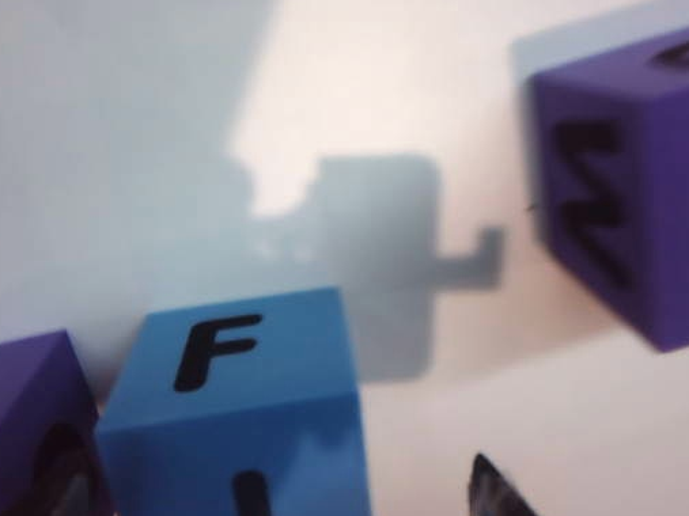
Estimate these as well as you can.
Prompt: In the left-right direction, how far is the purple block seen at x=648, y=125 from the fingers? Measure in cm. No need to be exact. Use signs: + is right.
Response: +6

Prompt: In the left-right direction, how far is the blue block seen at x=233, y=435 from the fingers? Measure in cm. No need to be exact. Count right as positive.
Response: -1

Prompt: How far should the end effector advance along its axis to be level with the purple block seen at x=648, y=125? Measure in cm. No need to be exact.
Response: 4

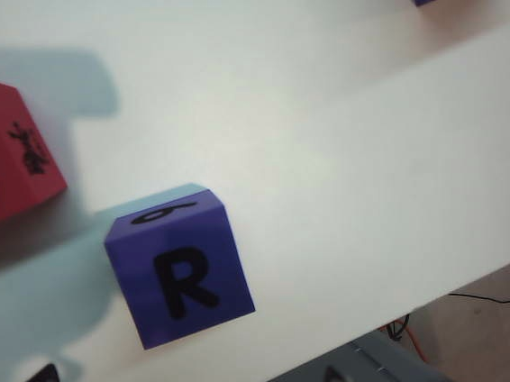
Prompt: How far should the end effector advance along its axis to be level with the blue block seen at x=172, y=252? Measure in cm. No need to be exact.
Response: 7

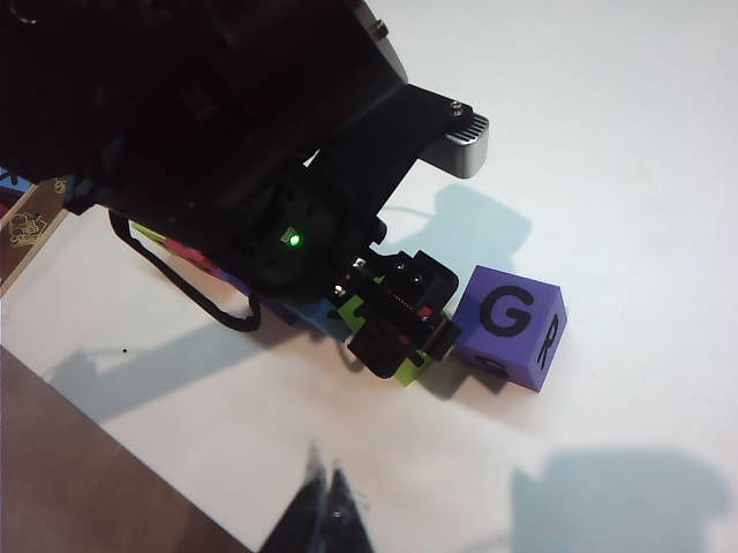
Prompt: How far should the end effector advance along its axis to be level with the purple block seen at x=511, y=316? Measure in cm. No need to be exact.
Response: 18

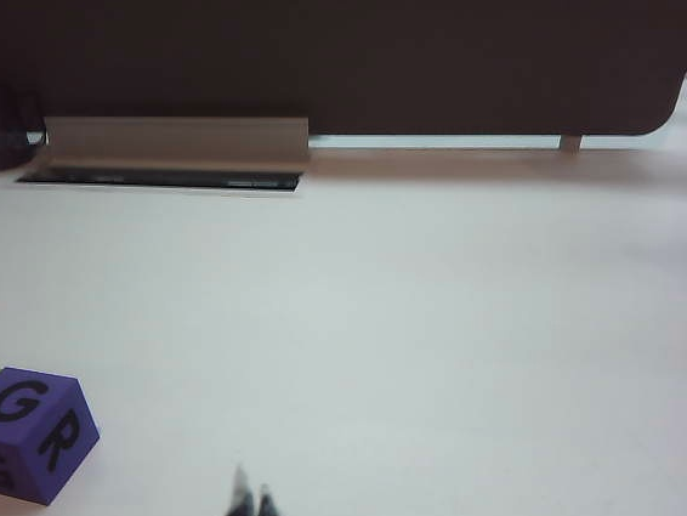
Prompt: How far should the end effector advance along its axis to be level with the purple block seen at x=22, y=436? Measure in cm. No need to be exact.
Response: 14

